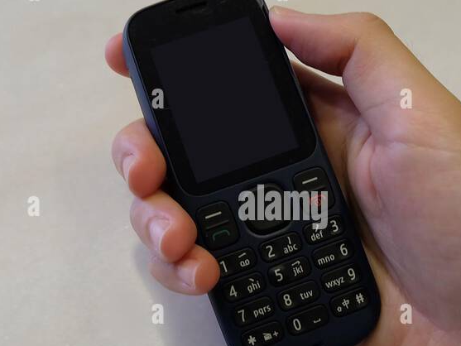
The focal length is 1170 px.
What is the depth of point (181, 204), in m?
0.344
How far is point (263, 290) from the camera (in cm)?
34.4
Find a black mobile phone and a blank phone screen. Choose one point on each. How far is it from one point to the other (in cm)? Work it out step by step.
Black mobile phone: at (239, 152), depth ≈ 34.7 cm
Blank phone screen: at (223, 99), depth ≈ 34.5 cm
Gap across the image ≈ 1.6 cm
Depth gap = 34.7 − 34.5 = 0.2 cm
Distance = √(gap across the image² + depth gap²) = √(1.6² + 0.2²) = 1.6 cm
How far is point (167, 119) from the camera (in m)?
0.343
